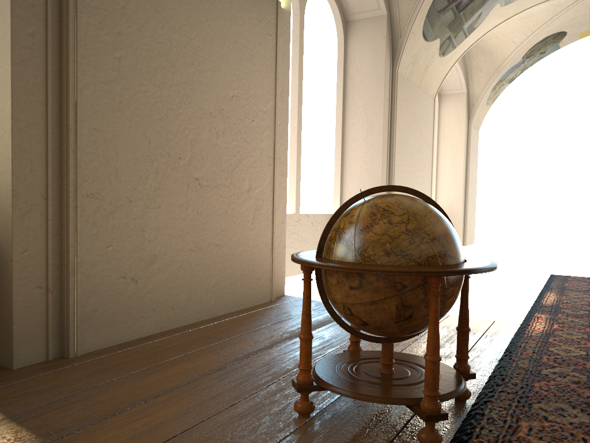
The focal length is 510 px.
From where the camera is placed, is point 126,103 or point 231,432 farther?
point 126,103

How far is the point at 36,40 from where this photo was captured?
3.94 m

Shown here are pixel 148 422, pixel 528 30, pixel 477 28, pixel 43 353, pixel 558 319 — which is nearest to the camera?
pixel 148 422

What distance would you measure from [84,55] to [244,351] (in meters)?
2.84

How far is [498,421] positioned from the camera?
10.1 feet

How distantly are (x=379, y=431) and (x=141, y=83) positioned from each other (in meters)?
3.66

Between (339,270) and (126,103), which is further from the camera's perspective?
(126,103)

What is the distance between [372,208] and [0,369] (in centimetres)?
308

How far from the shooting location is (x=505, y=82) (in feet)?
58.6

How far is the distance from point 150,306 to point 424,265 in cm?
307

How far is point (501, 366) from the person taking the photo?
13.6 ft

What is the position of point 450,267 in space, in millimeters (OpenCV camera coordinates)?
(843, 193, 2774)

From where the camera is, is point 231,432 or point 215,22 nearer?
point 231,432

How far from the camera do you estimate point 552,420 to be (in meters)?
3.12

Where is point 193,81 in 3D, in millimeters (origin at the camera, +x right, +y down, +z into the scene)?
(-1070, -1584, 5377)

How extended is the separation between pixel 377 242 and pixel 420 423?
116 cm

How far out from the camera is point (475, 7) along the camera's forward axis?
1189 cm

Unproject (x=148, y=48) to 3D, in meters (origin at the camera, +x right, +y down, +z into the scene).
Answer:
(-1.38, -1.73, 4.82)

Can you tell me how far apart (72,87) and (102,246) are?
134 centimetres

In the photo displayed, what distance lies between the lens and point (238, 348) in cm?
460

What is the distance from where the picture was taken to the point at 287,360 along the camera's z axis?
14.0 feet

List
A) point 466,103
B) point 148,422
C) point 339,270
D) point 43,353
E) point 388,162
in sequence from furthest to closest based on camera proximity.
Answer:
point 466,103 > point 388,162 > point 43,353 > point 148,422 > point 339,270

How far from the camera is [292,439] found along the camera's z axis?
9.31ft
